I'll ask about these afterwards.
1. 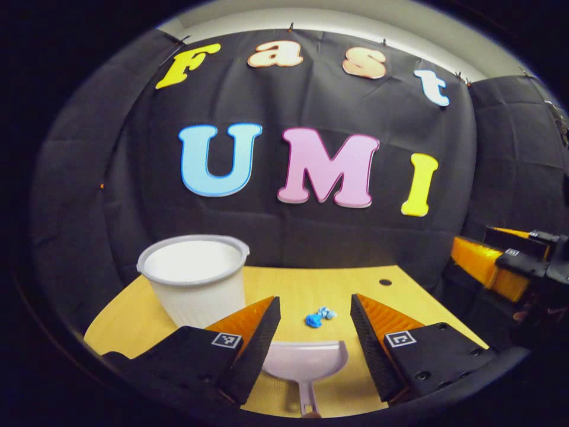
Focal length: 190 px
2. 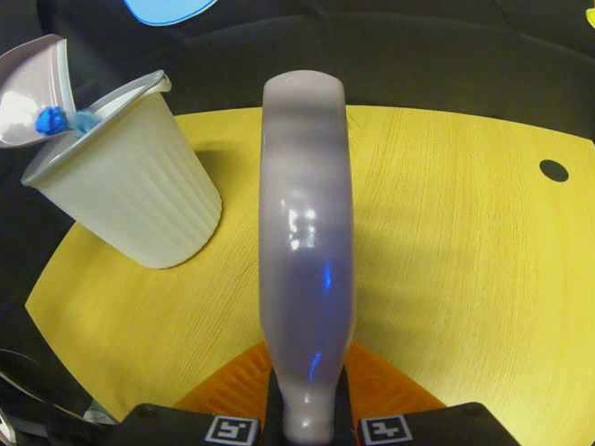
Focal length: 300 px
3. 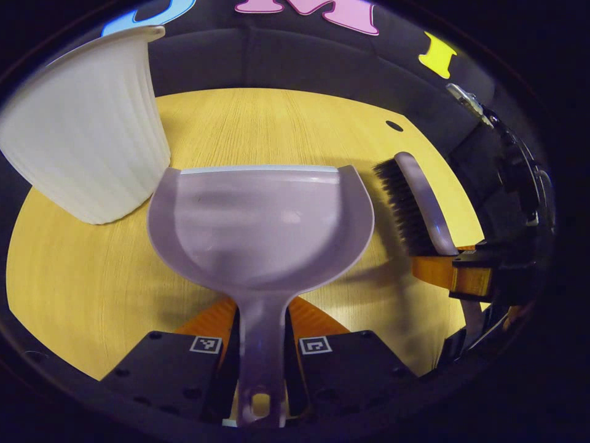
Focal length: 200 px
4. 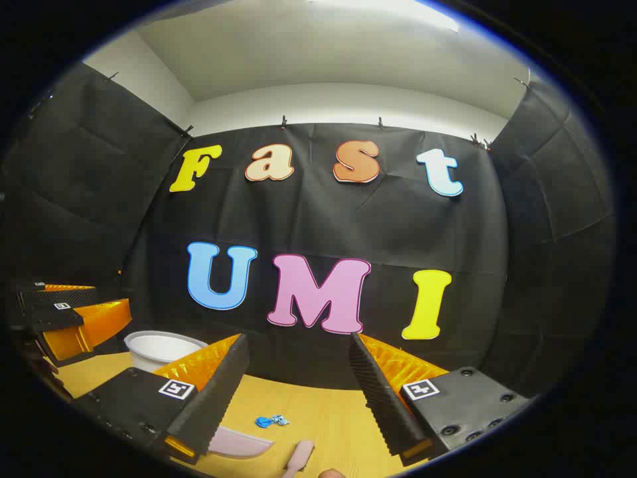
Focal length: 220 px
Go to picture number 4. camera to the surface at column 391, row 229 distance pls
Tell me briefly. It's roughly 709 mm from the lens.
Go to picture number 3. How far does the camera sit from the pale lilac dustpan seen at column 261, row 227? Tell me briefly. 163 mm.
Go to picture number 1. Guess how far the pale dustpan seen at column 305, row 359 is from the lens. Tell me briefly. I'd say 298 mm.
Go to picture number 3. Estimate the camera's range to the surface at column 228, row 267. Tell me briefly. Its depth is about 144 mm.
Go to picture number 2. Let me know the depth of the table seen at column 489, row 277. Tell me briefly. Close to 214 mm.
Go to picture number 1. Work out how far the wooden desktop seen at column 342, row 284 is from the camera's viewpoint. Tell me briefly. The depth is 622 mm.
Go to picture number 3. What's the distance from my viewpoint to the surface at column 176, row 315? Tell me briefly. 122 mm.
